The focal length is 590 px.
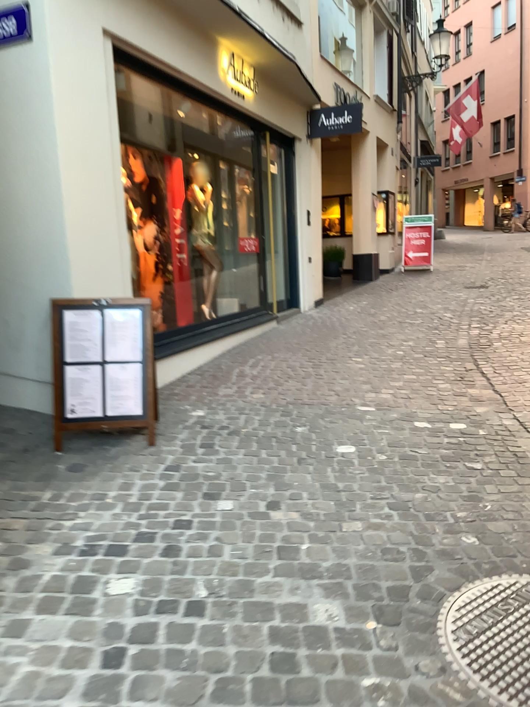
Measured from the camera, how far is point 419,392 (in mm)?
4270

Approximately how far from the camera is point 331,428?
11.8 ft

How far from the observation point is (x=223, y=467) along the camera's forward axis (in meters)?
3.06

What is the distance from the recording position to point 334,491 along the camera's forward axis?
9.08 feet

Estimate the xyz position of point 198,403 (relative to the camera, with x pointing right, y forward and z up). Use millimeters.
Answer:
(-457, 4137, -403)

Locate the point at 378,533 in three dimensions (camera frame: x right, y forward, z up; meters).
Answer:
(0.47, 2.40, -0.76)

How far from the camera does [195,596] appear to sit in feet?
6.57

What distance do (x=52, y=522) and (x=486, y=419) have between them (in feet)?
8.55

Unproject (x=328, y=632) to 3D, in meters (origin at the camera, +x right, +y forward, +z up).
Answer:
(0.20, 1.83, -0.89)

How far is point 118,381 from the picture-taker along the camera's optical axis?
3352 mm

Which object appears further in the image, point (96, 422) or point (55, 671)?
point (96, 422)

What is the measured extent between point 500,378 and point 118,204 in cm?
311

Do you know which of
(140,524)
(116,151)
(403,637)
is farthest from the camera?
(116,151)

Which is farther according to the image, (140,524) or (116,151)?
(116,151)

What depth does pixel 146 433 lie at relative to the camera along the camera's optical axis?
134 inches

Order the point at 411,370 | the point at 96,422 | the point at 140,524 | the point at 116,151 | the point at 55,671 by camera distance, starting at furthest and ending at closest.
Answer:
the point at 411,370 > the point at 116,151 > the point at 96,422 > the point at 140,524 > the point at 55,671

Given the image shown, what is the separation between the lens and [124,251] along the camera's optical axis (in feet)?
13.4

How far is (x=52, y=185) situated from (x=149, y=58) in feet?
5.11

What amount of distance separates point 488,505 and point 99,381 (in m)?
2.12

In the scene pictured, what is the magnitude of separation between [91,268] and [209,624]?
8.61 ft

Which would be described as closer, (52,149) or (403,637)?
(403,637)

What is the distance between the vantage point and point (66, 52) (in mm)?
3580

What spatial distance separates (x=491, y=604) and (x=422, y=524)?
20.7 inches
